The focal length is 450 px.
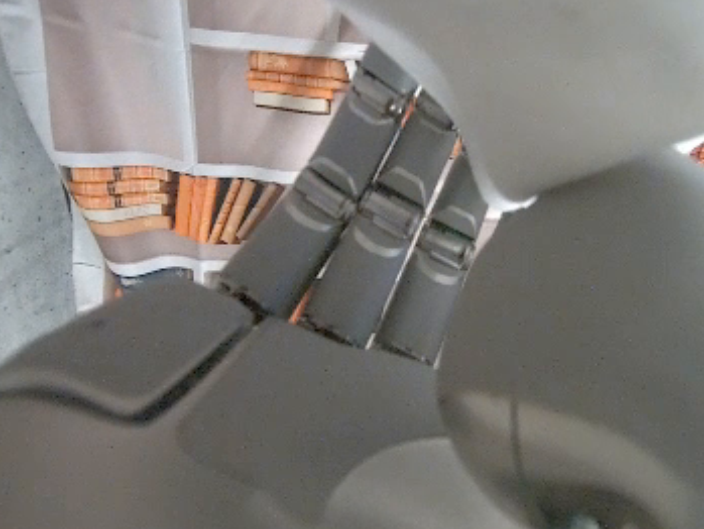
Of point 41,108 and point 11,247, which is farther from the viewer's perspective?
point 11,247

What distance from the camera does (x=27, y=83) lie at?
0.577 metres

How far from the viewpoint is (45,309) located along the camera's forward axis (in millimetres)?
846

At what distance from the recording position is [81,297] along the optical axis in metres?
0.747

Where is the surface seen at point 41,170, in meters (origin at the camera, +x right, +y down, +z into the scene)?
(-0.475, -0.139, 0.796)

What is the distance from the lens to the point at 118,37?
0.590 meters

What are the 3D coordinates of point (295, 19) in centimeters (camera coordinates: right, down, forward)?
(-6.5, -28.0, 56.1)

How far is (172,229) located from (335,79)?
32.0 cm

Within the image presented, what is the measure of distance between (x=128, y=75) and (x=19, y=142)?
250mm

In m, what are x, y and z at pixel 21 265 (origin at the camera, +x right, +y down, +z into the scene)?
(-0.494, -0.001, 0.790)

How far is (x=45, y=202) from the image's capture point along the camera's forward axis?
81.6 centimetres

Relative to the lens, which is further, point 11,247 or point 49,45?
point 11,247

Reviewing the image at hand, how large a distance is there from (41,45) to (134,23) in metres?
0.098

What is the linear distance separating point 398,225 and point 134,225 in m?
0.673

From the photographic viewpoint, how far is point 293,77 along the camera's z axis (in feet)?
1.939

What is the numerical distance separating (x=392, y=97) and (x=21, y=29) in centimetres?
62.3

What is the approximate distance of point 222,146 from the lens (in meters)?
0.647

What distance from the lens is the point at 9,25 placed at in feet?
1.820

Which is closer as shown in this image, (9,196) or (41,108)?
(41,108)

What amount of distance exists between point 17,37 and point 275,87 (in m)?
0.271

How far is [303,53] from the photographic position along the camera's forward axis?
575mm
